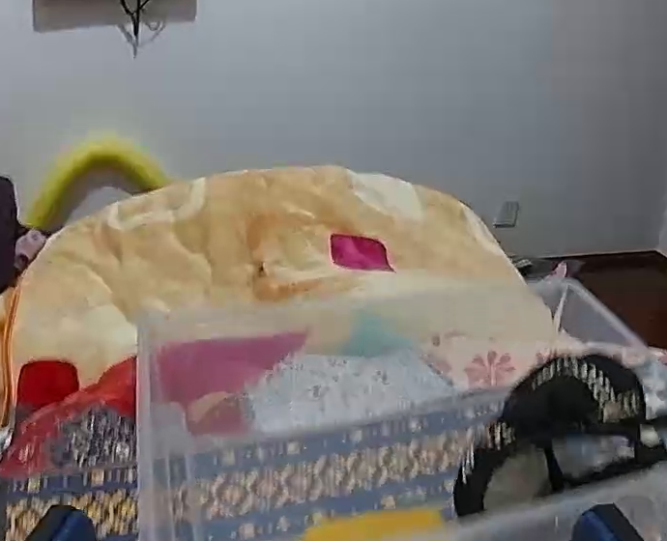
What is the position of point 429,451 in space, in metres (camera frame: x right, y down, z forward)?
(0.053, 0.099, 0.314)

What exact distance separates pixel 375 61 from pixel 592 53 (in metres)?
0.797

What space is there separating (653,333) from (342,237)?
59.02 inches

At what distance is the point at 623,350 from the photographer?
0.299 meters

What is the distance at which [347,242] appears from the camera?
82.7 centimetres

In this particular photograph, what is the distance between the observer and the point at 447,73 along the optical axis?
1.679 metres

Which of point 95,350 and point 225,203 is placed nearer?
point 95,350

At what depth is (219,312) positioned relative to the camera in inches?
11.67

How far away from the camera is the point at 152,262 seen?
2.498ft

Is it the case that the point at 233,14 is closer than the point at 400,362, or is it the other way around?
the point at 400,362

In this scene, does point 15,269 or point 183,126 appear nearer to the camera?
point 15,269

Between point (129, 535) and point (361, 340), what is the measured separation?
16.0 centimetres

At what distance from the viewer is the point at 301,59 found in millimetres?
1529

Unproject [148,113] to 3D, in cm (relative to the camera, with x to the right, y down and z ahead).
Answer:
(-47.4, -41.5, 145.3)

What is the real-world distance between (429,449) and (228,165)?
137.2 cm

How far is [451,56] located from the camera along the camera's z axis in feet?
5.428

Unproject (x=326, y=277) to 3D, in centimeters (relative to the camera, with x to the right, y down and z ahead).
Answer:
(-0.9, 0.9, 73.9)

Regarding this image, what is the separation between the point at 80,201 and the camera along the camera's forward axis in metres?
1.468

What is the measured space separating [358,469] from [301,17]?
141.7cm

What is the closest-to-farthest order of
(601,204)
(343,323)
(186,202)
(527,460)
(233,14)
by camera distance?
(527,460) < (343,323) < (186,202) < (233,14) < (601,204)

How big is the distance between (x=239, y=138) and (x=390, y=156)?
0.449 m

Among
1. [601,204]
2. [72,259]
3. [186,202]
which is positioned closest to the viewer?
[72,259]

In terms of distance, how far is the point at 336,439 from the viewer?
31.9 cm
